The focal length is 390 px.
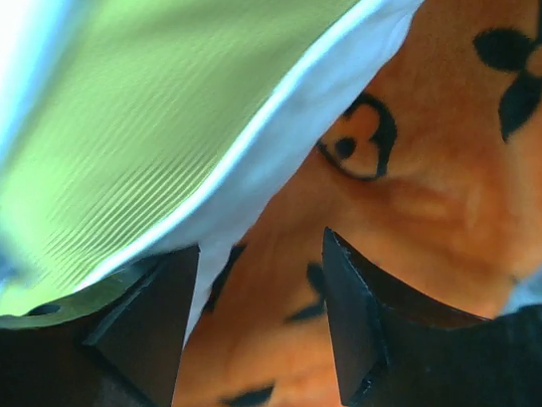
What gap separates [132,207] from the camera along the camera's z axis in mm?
110

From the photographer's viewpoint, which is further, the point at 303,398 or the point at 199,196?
the point at 303,398

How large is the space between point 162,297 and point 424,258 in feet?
0.486

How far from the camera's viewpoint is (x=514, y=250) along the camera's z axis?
0.190 m

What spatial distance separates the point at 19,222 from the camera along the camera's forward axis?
4.89 inches

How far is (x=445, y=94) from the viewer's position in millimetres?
189

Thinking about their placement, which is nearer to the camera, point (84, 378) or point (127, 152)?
point (84, 378)

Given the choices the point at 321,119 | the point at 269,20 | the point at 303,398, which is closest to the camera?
the point at 269,20

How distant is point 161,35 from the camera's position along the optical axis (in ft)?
0.329

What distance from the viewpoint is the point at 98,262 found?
0.116 m

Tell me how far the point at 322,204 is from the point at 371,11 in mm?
132

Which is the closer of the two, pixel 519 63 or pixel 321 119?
pixel 321 119

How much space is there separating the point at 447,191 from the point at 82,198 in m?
0.166

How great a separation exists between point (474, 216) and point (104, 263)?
169 mm

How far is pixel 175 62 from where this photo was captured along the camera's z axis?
0.101 m

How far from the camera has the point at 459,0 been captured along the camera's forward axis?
0.179 m

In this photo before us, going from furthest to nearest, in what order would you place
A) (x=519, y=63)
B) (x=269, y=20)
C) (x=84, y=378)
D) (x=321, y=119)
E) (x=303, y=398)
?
(x=303, y=398) > (x=519, y=63) > (x=321, y=119) > (x=269, y=20) > (x=84, y=378)

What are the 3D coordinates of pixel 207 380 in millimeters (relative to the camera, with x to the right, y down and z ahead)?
(-38, 105, 233)

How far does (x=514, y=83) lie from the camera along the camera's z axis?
17.7 cm

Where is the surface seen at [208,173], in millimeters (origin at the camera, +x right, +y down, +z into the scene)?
(-17, -8, 107)

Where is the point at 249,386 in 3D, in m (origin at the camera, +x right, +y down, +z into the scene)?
(-0.013, 0.106, 0.230)

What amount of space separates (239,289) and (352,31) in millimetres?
167

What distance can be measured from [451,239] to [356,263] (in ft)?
0.373
